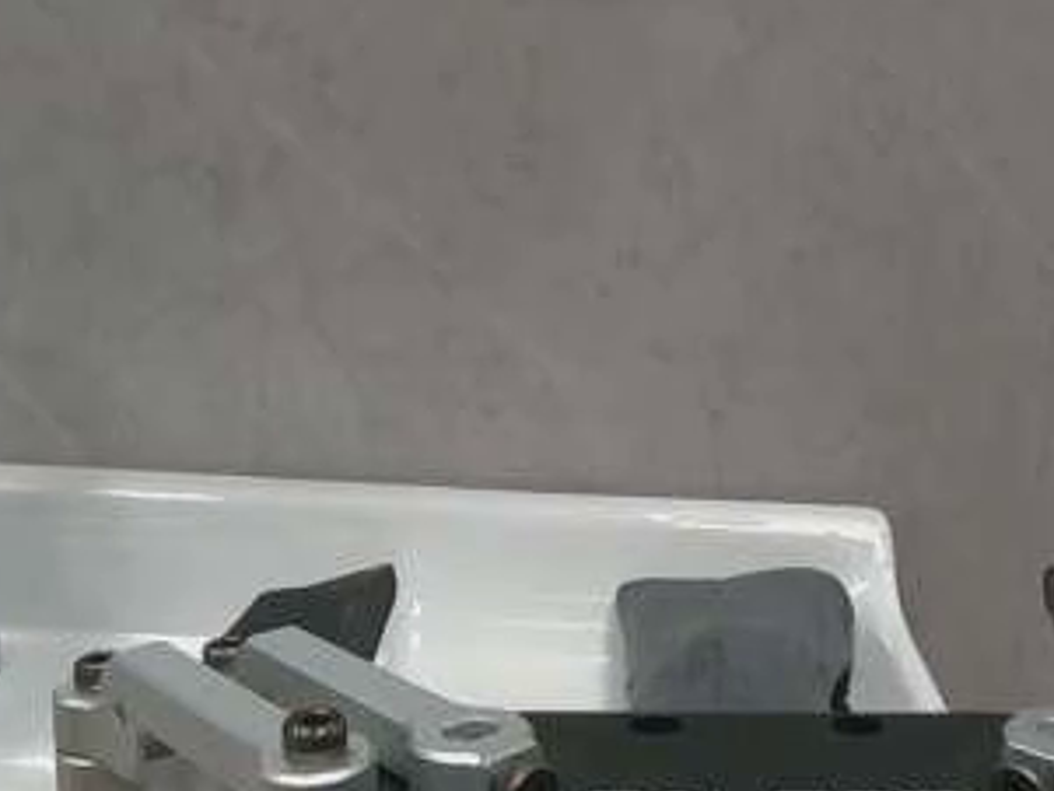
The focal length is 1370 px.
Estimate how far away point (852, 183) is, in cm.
60.7
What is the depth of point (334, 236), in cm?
59.4
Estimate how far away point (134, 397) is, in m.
0.60
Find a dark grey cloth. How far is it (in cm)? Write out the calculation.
Position in the image: (761, 638)
Opposite edges: (625, 643), (853, 637)
Span in pixels = √((853 − 625)² + (643 − 637)²) = 228 px
True span ≈ 9.1 cm
Depth = focal length × true span / span in pixels = 1370 × 9.1 / 228 = 54.7 cm
